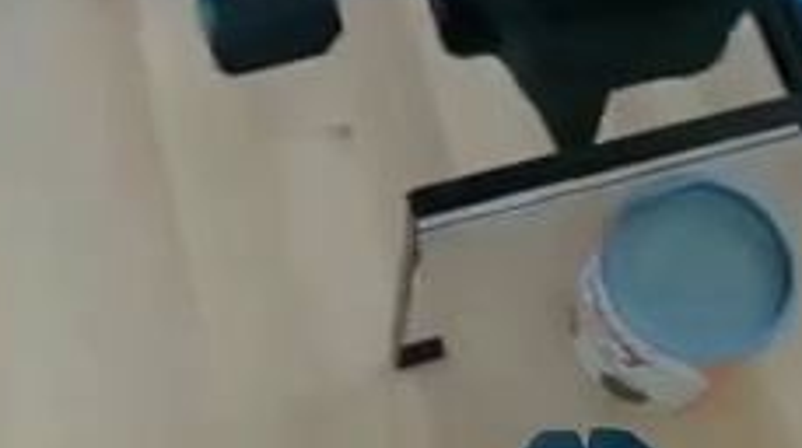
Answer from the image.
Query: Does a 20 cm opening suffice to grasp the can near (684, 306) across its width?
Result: Yes
